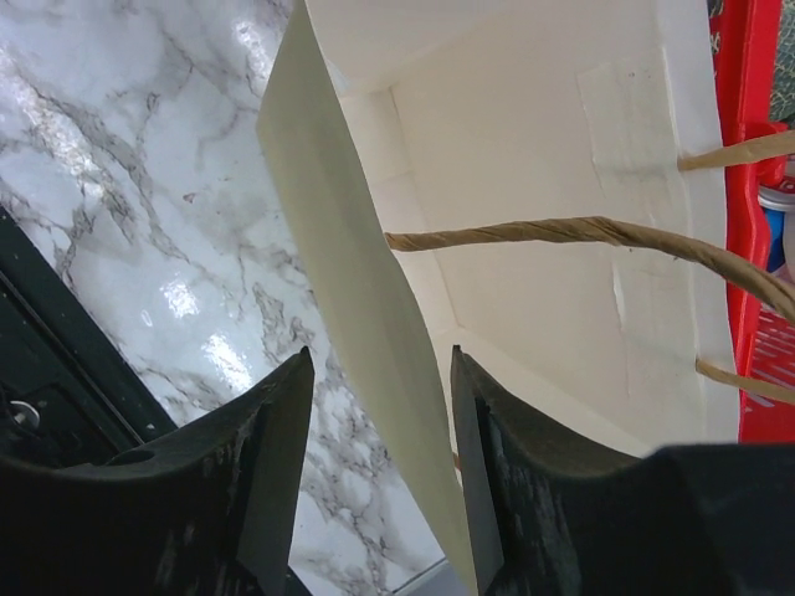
Q1. Is the red basket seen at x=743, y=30 less than 35 centimetres away from the gripper tips or not?
A1. yes

